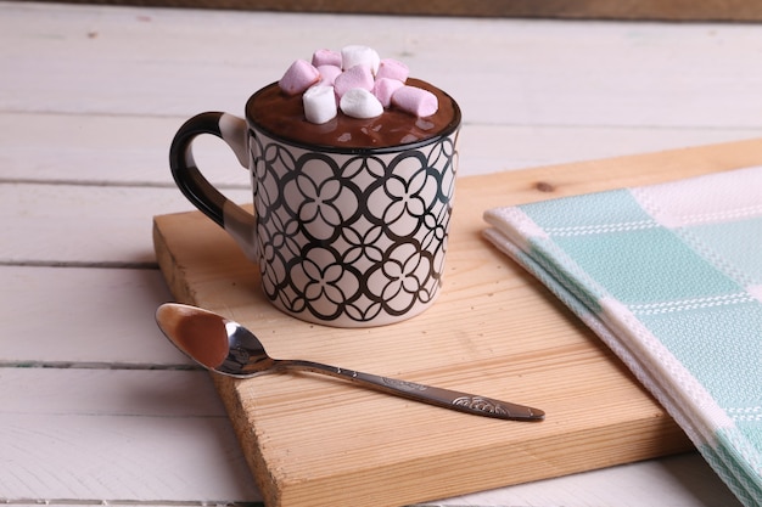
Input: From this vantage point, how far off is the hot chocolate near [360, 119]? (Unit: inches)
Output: 24.4 in
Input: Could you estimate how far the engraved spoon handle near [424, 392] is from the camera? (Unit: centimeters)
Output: 60.6 cm
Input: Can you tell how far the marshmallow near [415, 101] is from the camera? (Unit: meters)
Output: 0.624 m
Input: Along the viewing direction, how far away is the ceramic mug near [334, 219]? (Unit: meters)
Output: 0.624 m
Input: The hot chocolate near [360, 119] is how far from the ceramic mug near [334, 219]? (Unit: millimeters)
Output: 38 mm
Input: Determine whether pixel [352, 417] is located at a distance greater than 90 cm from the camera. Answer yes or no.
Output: no
